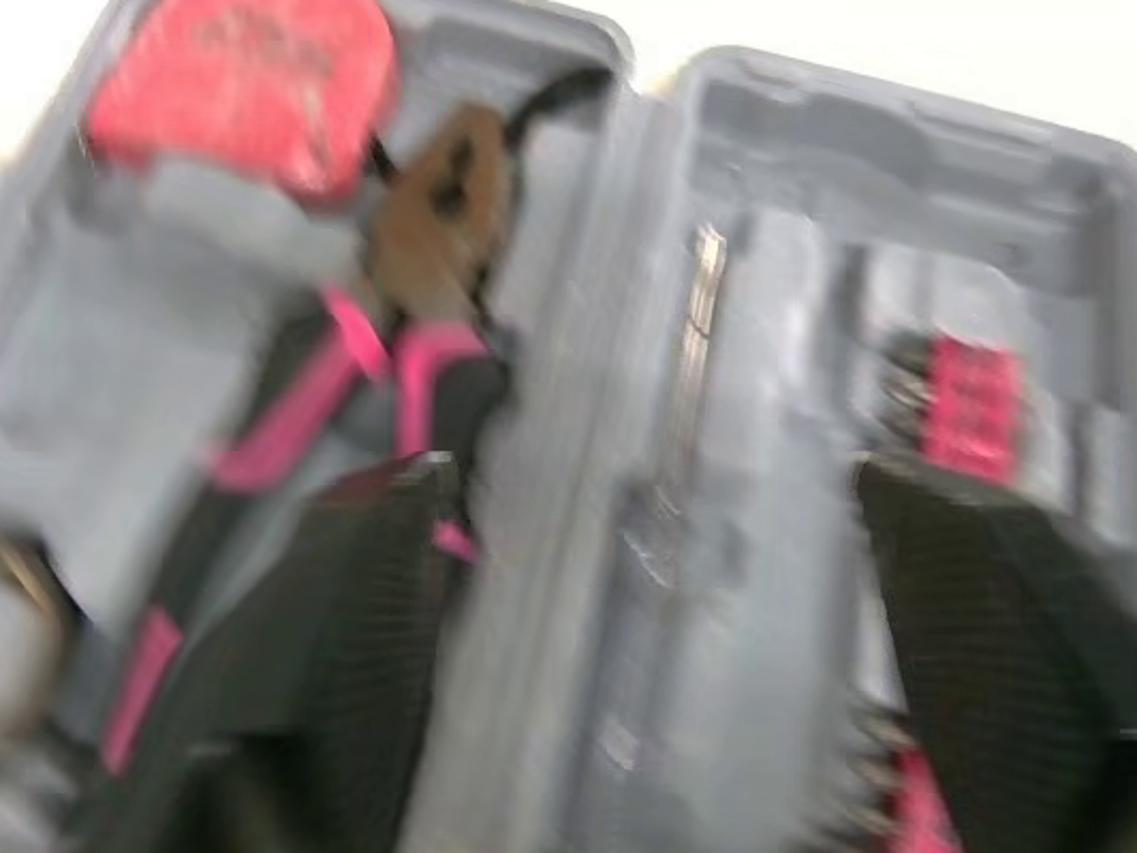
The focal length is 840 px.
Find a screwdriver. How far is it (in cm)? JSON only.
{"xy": [646, 608], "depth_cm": 15.5}
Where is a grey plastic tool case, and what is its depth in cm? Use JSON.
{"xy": [879, 208], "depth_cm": 19.6}
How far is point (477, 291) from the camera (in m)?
0.176
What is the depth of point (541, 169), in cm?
18.5
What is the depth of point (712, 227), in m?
0.186
